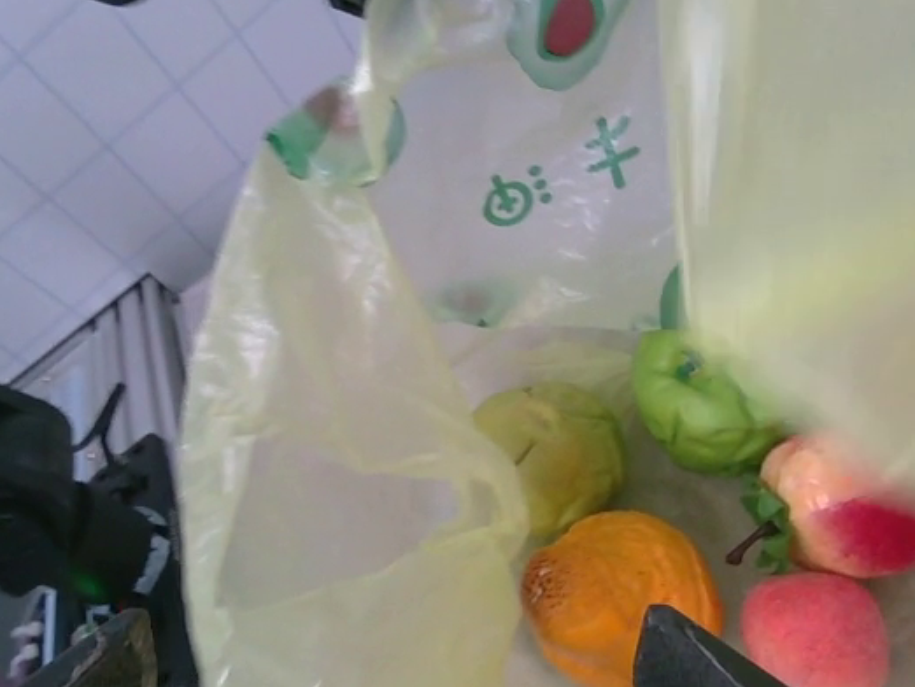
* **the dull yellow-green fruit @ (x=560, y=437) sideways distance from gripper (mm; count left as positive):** -65
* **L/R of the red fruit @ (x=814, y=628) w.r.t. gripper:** right
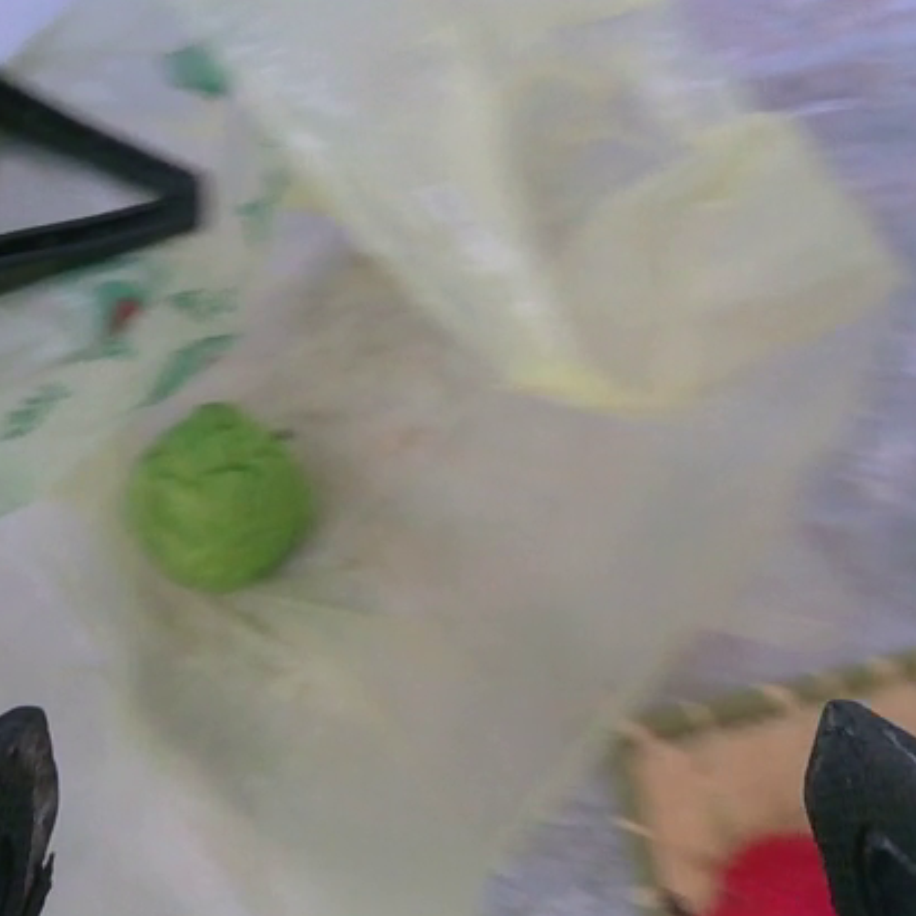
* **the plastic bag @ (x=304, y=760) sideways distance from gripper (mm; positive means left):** 45
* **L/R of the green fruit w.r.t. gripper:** left
